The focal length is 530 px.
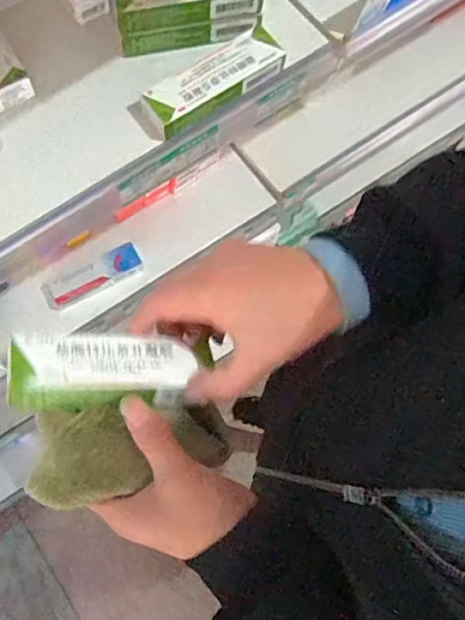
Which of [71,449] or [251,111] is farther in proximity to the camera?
[251,111]

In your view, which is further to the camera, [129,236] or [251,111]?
[129,236]

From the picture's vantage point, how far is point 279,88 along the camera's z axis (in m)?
0.55

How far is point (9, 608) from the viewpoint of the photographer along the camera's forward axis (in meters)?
1.11

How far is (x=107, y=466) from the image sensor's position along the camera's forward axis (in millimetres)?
318

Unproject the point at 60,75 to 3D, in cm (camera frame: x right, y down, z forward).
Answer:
(-17.7, -23.6, 54.2)

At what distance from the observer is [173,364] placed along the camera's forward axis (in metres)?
0.36

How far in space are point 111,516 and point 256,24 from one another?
18.57 inches

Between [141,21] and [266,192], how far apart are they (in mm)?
390

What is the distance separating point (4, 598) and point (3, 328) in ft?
2.54

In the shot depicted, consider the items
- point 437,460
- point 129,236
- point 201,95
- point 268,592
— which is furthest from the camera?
point 129,236

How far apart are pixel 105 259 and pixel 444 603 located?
594mm

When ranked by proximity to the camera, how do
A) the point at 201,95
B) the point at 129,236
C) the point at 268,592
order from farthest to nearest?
the point at 129,236, the point at 201,95, the point at 268,592

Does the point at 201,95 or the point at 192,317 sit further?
the point at 201,95

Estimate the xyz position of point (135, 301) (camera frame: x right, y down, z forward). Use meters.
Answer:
(-0.145, -0.010, 0.770)

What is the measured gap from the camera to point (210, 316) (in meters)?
0.34

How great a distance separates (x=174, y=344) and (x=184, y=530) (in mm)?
126

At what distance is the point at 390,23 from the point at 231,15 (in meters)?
0.18

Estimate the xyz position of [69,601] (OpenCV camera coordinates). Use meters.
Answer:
(-0.391, 0.702, 1.169)

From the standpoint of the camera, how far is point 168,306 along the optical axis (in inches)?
13.20

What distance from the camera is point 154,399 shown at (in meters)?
0.35

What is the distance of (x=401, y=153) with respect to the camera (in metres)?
1.27

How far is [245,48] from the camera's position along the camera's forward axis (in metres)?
0.53
